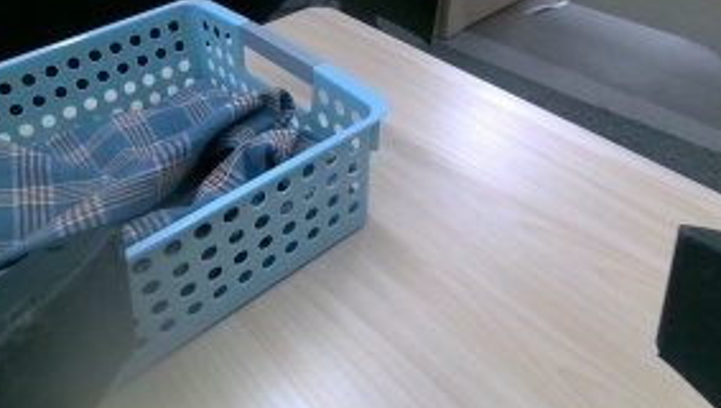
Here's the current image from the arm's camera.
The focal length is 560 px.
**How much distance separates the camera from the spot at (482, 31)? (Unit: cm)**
The camera is 189.1 cm from the spot at (482, 31).

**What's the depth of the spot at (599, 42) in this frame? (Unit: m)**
Estimated at 1.820 m.

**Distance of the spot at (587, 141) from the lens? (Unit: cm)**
The depth is 39.7 cm.

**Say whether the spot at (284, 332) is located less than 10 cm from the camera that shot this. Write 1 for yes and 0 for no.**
0

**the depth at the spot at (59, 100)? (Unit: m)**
Roughly 0.367 m.

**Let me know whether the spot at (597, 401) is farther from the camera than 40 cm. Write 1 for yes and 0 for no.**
0

